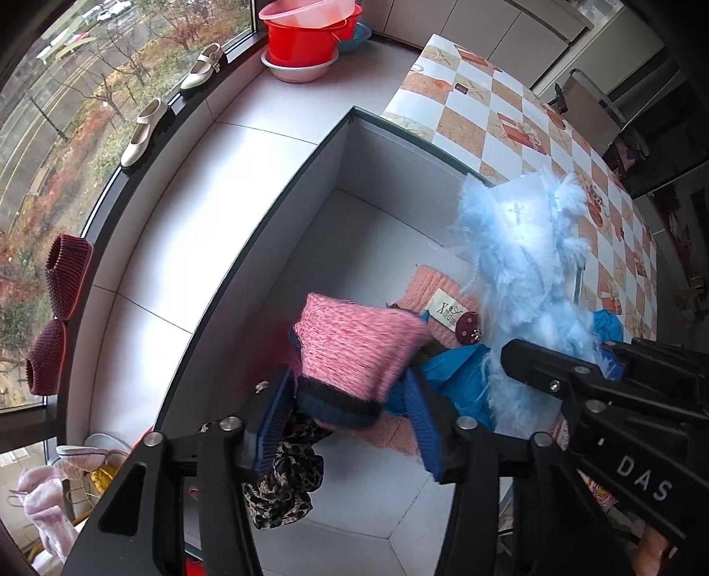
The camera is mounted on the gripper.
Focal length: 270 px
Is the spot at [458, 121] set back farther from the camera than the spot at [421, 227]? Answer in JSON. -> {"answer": true}
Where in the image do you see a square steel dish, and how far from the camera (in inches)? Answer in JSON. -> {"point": null, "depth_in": null}
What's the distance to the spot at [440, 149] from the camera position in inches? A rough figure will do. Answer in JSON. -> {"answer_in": 5}
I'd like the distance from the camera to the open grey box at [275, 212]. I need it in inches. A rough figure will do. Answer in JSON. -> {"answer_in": 5}
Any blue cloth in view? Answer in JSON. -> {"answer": true}
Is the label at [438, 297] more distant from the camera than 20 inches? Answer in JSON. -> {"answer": false}
